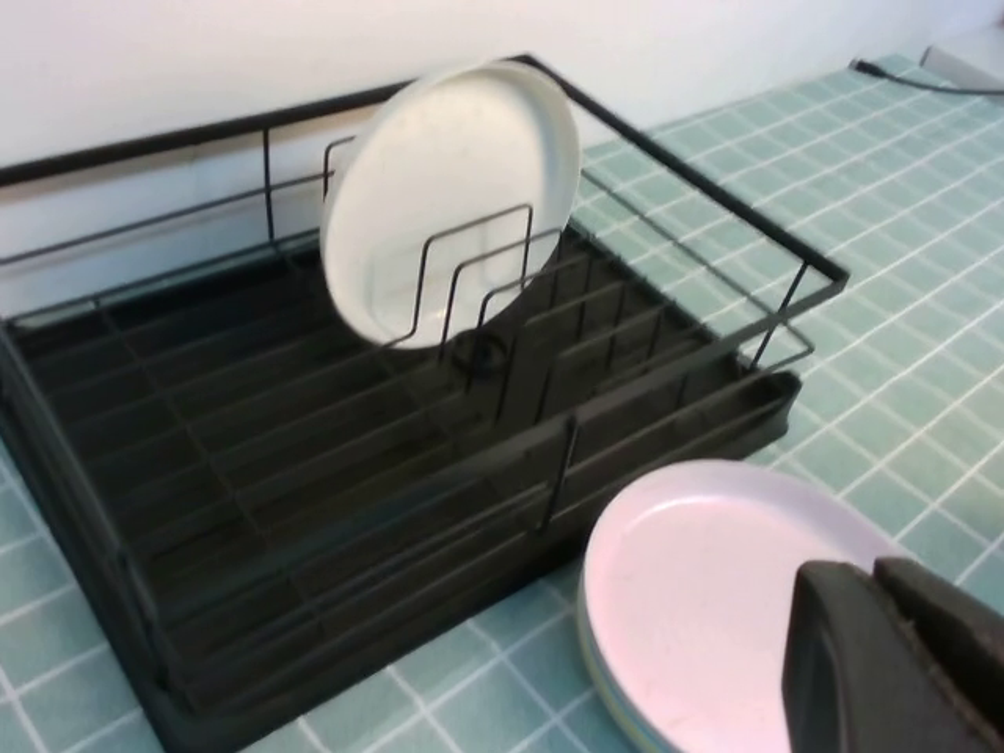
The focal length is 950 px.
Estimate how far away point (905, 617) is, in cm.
9.7
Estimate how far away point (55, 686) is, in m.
0.436
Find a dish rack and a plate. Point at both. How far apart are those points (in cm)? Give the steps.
Dish rack: pixel (280, 498), depth ≈ 52.0 cm
Plate: pixel (468, 145), depth ≈ 53.9 cm
Difference in the image plane ≈ 22.2 cm
Depth difference = 53.9 - 52.0 = 1.9 cm
Total distance = sqrt(difference in the image plane^2 + depth difference^2) = sqrt(22.2^2 + 1.9^2) = 22.3 cm
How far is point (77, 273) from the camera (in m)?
0.593
